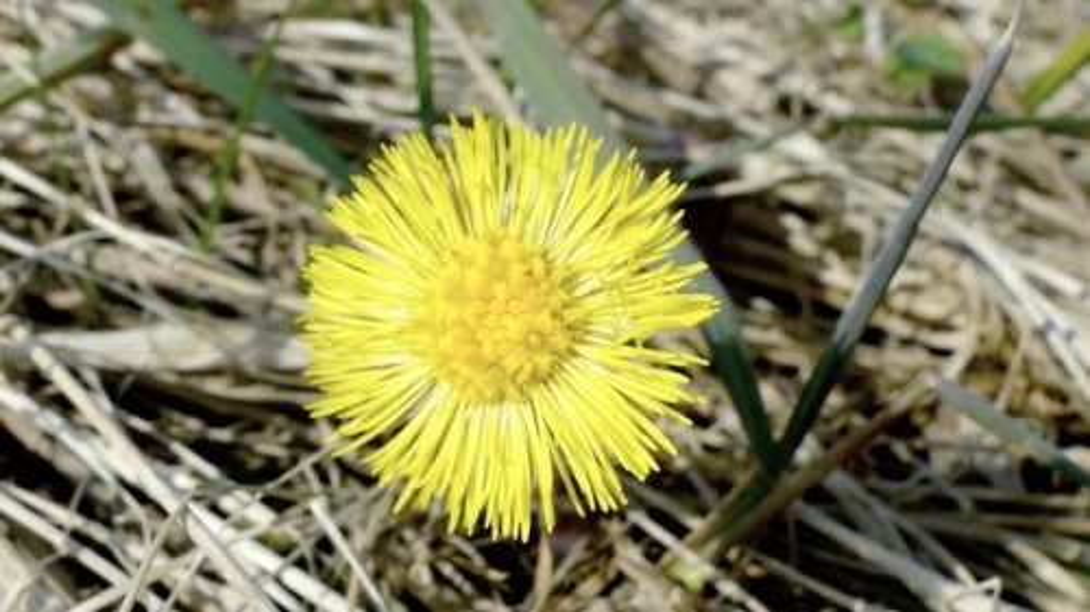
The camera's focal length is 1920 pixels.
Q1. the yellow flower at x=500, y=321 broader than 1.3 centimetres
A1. Yes

